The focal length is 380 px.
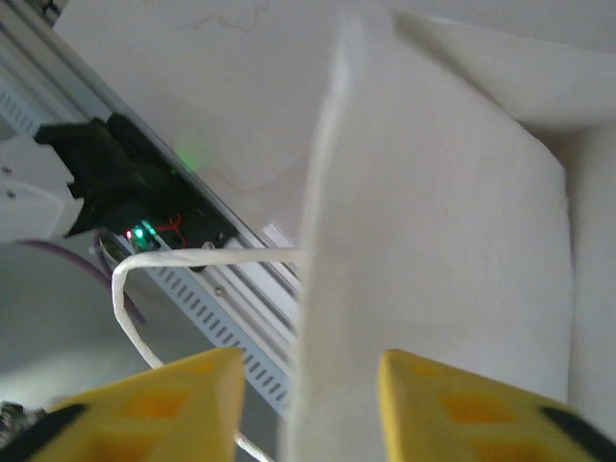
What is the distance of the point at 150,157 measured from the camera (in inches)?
16.48

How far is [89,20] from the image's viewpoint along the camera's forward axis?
0.435 meters

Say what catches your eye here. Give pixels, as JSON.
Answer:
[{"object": "bag wall", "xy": [433, 250]}]

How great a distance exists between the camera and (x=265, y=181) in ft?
1.313

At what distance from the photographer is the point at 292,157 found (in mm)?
390

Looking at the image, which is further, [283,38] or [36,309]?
[36,309]

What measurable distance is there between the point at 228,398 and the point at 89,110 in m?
0.472

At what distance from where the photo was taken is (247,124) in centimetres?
39.9

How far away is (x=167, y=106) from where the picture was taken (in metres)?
0.420

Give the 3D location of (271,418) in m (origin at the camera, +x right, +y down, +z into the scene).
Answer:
(-0.039, 0.212, 0.427)

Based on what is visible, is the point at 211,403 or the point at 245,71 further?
the point at 245,71

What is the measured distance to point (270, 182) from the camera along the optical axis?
0.399 meters

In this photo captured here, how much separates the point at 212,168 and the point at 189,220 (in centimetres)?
6.3

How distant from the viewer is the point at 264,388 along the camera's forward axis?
425mm

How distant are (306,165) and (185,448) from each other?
0.348m

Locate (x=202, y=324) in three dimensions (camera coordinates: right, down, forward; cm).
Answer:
(-12.0, 10.8, 43.7)

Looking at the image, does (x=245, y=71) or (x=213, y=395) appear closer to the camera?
(x=213, y=395)

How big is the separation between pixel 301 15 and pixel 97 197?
25.8 cm
